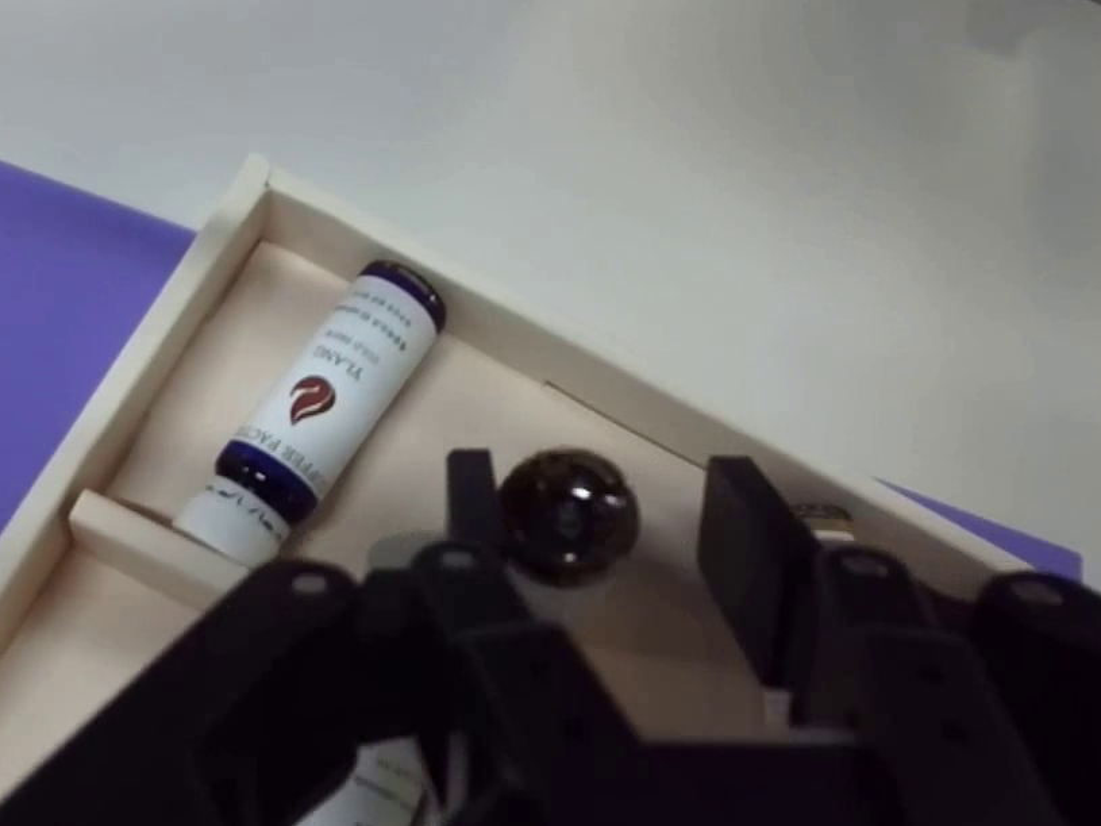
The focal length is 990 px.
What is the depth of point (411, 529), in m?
0.232
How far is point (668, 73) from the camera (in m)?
0.309
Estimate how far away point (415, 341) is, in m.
0.227
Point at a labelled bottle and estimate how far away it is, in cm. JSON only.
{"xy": [287, 456], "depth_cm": 20.9}
